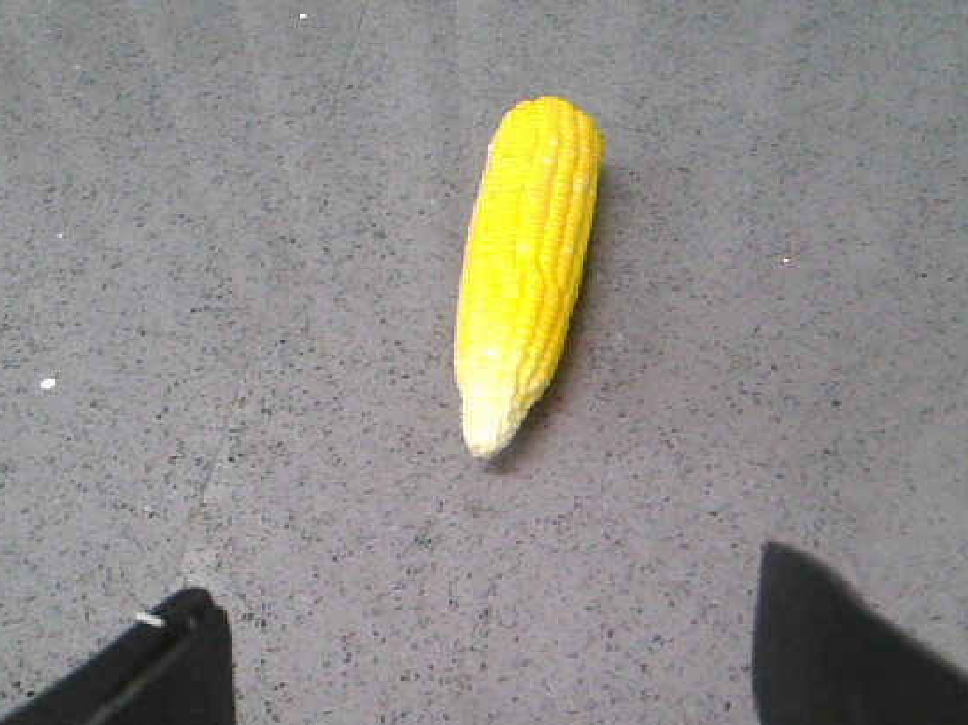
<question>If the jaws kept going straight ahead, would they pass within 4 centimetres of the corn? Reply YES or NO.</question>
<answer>YES.</answer>
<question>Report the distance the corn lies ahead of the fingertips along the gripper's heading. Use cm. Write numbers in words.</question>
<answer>Twenty-five centimetres.</answer>
